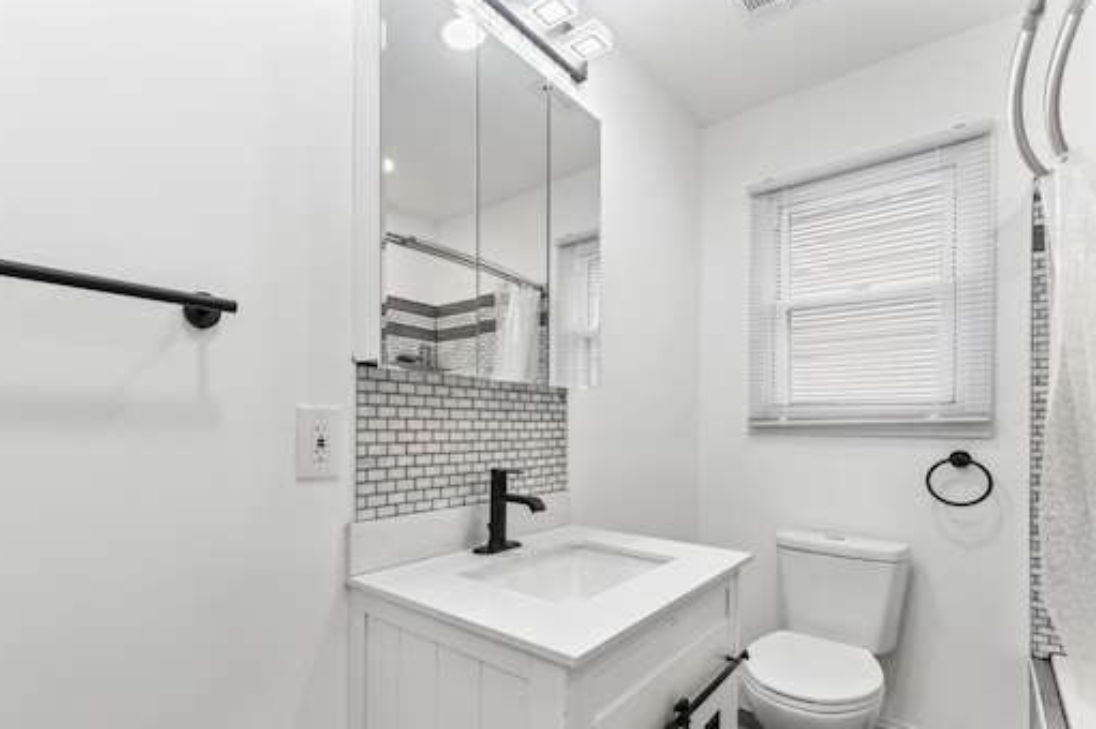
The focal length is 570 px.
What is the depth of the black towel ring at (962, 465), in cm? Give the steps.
Endpoints: (923, 480), (994, 480)
True span ≈ 22.8 cm
Span in the image = 994 - 923 = 71 px
Depth = focal length × true span / span in the image = 570 × 22.8 / 71 = 183.0 cm
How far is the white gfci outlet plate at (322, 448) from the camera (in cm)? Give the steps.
Endpoints: (318, 406), (318, 480)
True span ≈ 14.2 cm
Span in the image = 480 - 406 = 74 px
Depth = focal length × true span / span in the image = 570 × 14.2 / 74 = 109.4 cm
